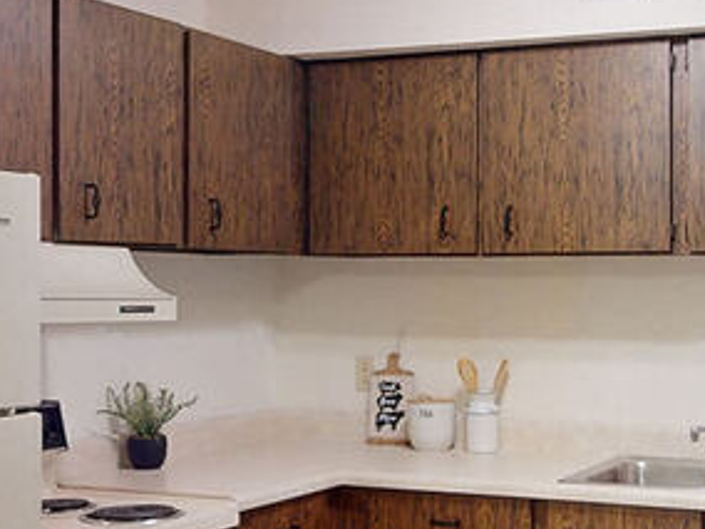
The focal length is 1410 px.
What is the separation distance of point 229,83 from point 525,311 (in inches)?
47.3

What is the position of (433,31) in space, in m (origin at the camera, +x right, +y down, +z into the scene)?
(0.24, -0.69, 4.22)

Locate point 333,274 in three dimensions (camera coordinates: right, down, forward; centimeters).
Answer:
(-6, 3, 476)

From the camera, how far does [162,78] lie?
3.72m

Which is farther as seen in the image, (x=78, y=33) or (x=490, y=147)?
(x=490, y=147)

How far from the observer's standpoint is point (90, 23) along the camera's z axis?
3.46m

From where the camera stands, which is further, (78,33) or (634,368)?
(634,368)

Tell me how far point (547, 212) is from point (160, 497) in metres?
1.43

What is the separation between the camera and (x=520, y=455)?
435 cm

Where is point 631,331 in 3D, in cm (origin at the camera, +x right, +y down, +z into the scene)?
(86, 21, 432)

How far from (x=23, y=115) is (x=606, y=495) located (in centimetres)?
173

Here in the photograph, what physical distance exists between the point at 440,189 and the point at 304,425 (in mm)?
1029

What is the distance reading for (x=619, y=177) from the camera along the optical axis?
400 centimetres

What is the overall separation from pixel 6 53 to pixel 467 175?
1.52 meters

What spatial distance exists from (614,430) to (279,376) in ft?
3.88

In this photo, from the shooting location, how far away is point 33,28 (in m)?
3.27

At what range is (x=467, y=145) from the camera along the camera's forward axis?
4201mm

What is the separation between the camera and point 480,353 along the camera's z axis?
4.54m

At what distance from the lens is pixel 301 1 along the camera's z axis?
14.4 feet

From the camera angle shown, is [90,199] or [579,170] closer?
[90,199]

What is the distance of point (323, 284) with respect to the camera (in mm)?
4780
